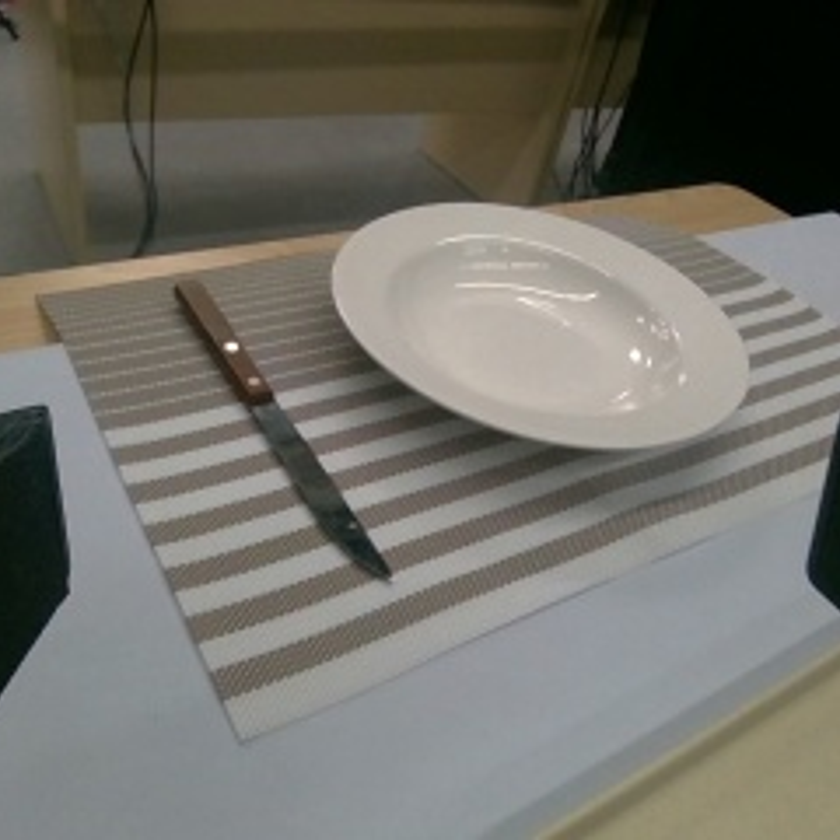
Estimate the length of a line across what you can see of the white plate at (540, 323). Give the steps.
Actual size ≈ 21.0 cm
Edge pixels: (336, 258), (744, 394)
Size in the image = √((744 − 336)² + (394 − 258)²) = 430 px
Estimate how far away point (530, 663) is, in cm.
27.1
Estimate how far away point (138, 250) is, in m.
1.747
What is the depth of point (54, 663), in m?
0.246
